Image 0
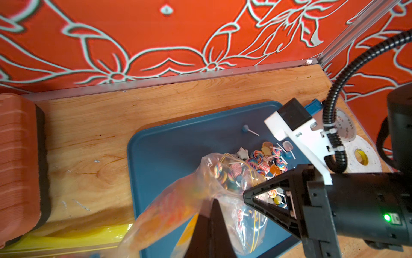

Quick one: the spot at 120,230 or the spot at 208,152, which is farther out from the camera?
spot at 208,152
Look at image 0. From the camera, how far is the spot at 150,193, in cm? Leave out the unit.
25
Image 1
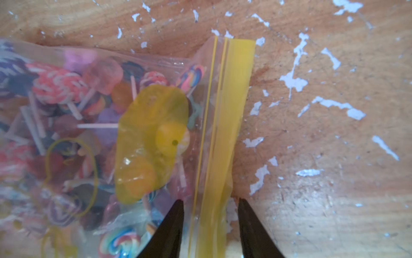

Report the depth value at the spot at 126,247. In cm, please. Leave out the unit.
10
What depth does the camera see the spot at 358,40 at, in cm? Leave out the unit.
9
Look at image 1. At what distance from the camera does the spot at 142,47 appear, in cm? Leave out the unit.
11
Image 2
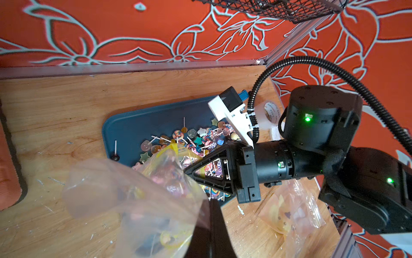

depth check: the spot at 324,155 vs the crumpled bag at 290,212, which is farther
crumpled bag at 290,212
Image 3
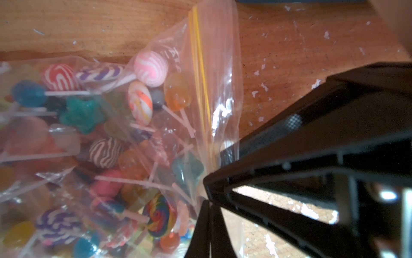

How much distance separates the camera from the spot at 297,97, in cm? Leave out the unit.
14
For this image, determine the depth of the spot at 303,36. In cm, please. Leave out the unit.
14
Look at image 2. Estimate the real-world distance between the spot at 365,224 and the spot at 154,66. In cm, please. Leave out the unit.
50
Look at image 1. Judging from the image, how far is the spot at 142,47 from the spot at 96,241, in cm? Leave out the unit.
13
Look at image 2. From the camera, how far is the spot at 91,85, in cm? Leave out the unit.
31
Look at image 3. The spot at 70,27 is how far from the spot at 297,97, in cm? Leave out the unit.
19
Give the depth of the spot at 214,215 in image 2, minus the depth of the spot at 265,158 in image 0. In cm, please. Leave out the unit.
-23
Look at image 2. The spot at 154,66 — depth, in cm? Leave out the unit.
42
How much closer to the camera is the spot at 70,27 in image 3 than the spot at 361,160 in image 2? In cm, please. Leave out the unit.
7
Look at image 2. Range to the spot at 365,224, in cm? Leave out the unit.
17
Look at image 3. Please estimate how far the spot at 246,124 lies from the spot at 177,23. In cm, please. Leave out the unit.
10
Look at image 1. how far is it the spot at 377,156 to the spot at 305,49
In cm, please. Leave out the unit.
8
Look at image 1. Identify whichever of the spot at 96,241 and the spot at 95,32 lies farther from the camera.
spot at 95,32
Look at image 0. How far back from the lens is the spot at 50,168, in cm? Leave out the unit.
24
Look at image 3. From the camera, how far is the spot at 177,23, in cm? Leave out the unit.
12
